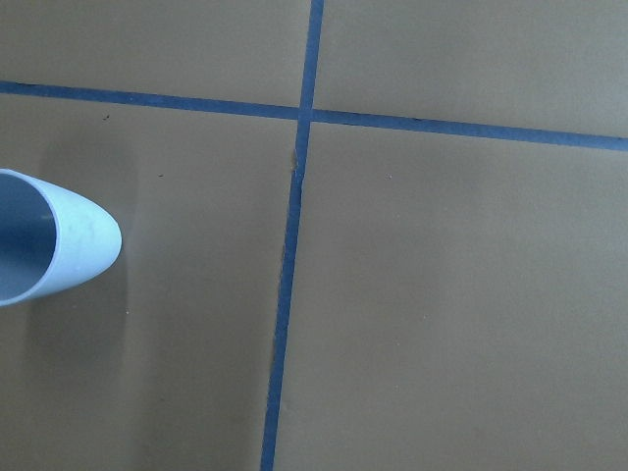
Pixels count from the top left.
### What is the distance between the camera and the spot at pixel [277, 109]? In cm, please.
~36.2 cm

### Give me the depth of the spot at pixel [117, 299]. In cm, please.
~36.1 cm

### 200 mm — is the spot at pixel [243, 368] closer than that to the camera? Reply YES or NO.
NO

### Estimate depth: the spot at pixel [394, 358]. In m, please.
~0.354 m

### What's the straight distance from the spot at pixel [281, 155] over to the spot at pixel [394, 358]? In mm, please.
~183 mm

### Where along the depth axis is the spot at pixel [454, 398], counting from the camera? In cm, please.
~35.2 cm

